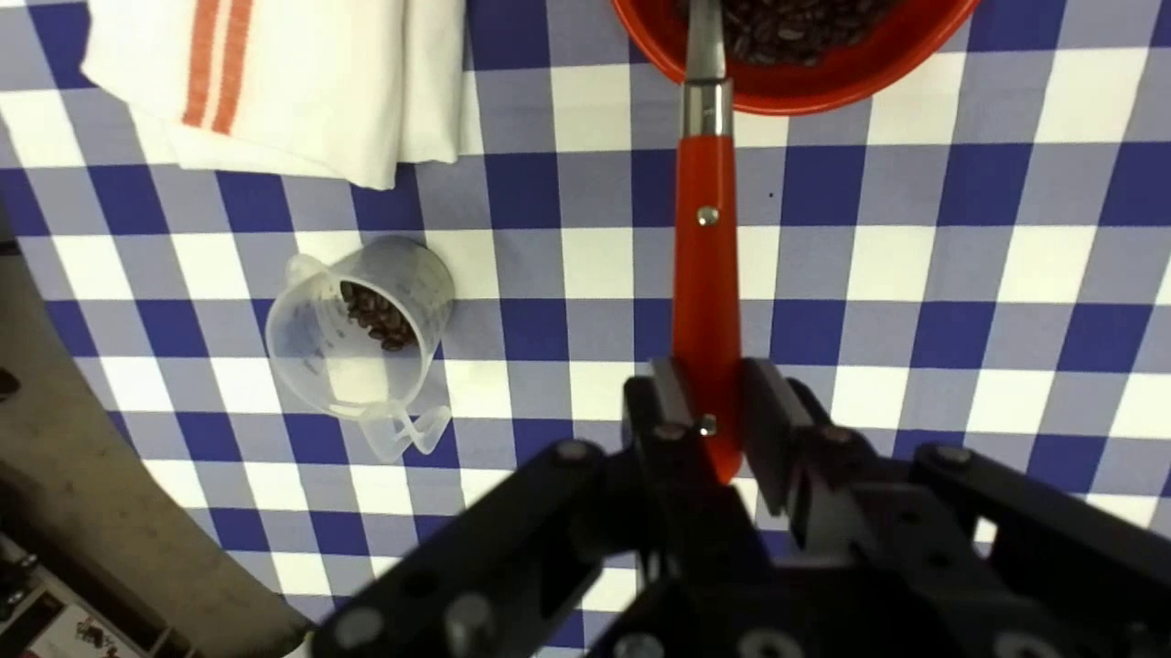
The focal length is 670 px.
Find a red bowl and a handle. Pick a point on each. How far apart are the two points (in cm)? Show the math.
Red bowl: pixel (778, 90), depth ≈ 29.6 cm
Handle: pixel (705, 323), depth ≈ 16.1 cm
Difference across the image ≈ 11.9 cm
Depth difference = 29.6 - 16.1 = 13.5 cm
Total distance = sqrt(difference across the image^2 + depth difference^2) = sqrt(11.9^2 + 13.5^2) = 18.0 cm
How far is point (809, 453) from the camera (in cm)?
12.3
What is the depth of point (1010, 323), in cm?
38.0
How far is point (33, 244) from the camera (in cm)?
42.3
